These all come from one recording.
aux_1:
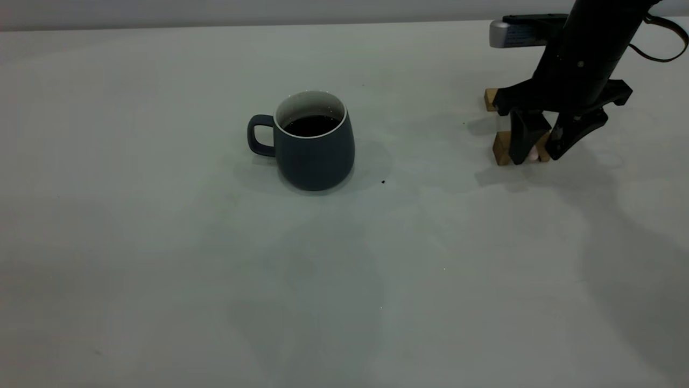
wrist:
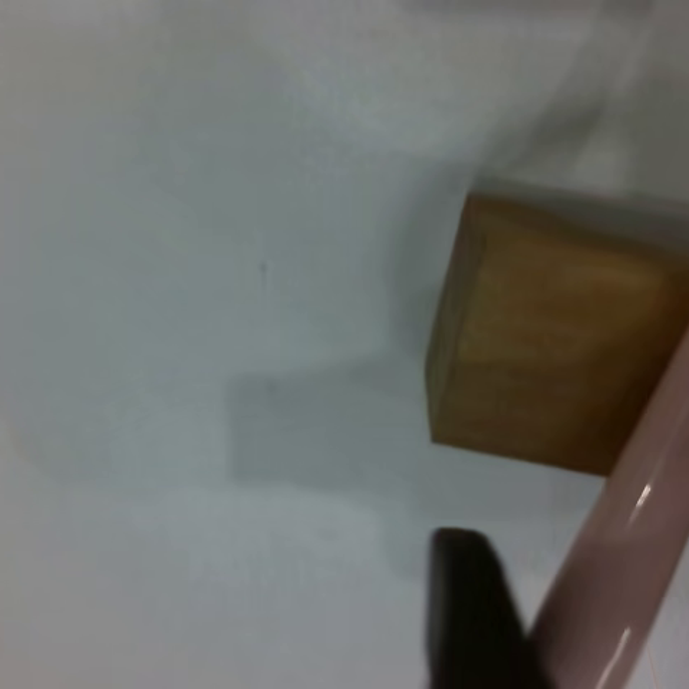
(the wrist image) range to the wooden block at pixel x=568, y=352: 12.0 centimetres
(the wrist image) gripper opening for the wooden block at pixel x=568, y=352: 3.3 centimetres
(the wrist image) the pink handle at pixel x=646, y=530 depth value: 11.1 centimetres
